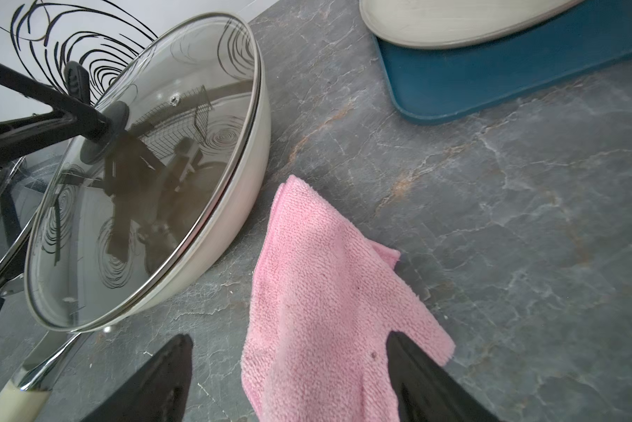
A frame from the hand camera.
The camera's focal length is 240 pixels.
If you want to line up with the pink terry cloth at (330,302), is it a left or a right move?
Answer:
For the pink terry cloth at (330,302), it's right.
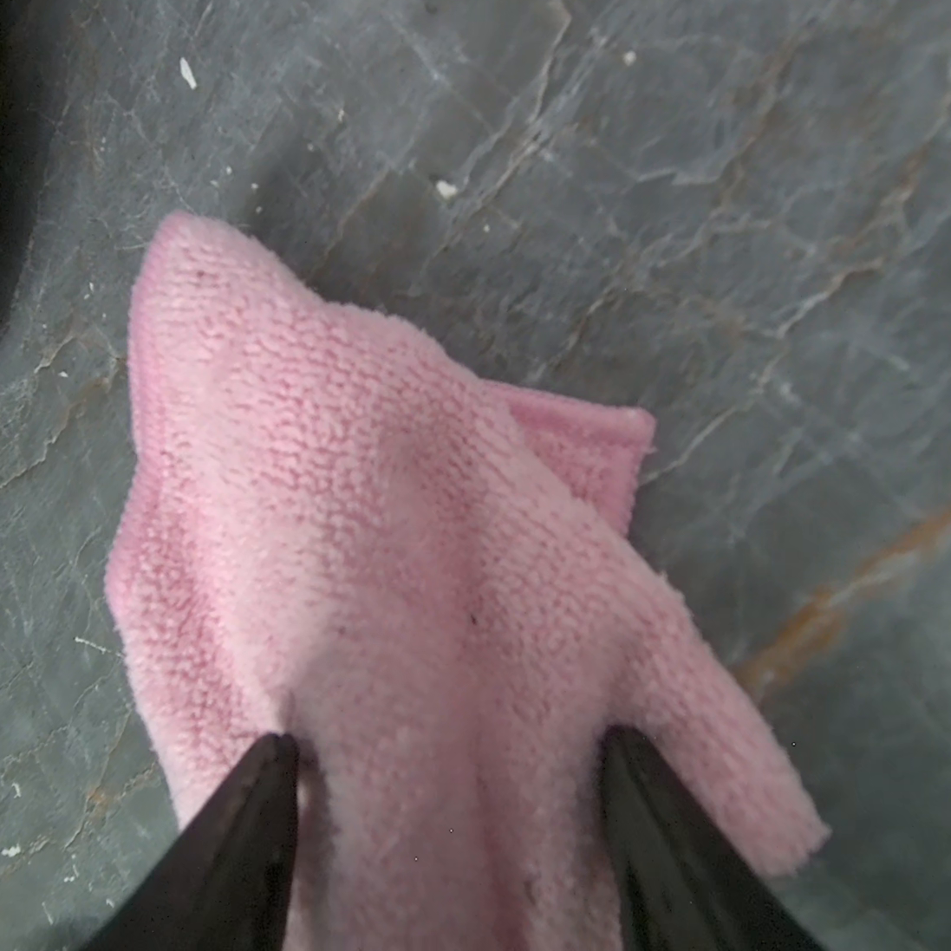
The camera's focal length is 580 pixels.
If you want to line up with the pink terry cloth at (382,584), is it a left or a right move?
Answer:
For the pink terry cloth at (382,584), it's left.
